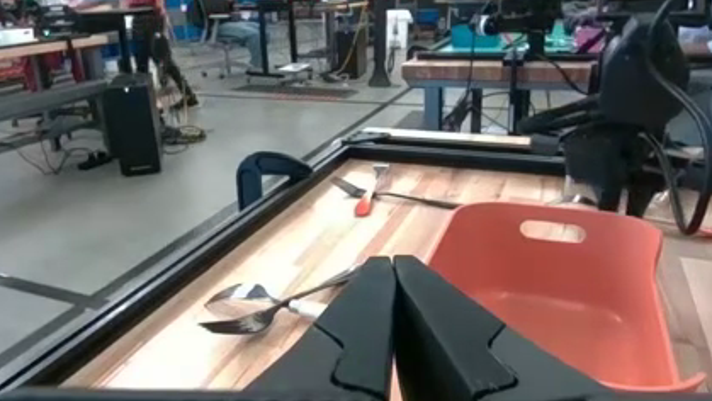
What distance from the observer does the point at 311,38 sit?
608.4 centimetres

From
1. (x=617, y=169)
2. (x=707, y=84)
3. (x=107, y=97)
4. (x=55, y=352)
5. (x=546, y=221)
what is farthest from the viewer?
(x=107, y=97)

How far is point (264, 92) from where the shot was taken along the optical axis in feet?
18.13

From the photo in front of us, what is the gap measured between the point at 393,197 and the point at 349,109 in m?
4.29

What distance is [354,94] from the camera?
17.361 ft

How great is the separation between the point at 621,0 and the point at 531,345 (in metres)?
0.46

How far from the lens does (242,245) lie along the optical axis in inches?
22.05

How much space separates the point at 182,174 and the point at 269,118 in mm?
1385

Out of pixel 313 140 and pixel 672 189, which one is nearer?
pixel 672 189

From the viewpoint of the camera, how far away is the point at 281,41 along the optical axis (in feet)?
19.77

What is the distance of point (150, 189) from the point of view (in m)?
3.28

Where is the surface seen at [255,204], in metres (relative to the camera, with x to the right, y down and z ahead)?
(-0.113, 0.004, 0.619)

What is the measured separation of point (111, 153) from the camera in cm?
376.0

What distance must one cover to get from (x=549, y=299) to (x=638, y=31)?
0.21 meters

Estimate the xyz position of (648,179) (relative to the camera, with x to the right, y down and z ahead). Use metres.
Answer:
(0.264, -0.019, 0.499)

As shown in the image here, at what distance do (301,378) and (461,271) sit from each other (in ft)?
1.26

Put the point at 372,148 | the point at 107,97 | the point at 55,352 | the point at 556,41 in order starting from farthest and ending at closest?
the point at 107,97, the point at 556,41, the point at 372,148, the point at 55,352

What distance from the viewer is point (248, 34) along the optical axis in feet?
18.58

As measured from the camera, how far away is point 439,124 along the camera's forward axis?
190.0cm

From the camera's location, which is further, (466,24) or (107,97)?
(107,97)

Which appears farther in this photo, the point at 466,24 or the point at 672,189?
the point at 466,24

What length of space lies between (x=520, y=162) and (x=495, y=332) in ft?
2.28

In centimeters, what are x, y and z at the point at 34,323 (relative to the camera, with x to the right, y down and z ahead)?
(-117.9, 45.2, 199.7)
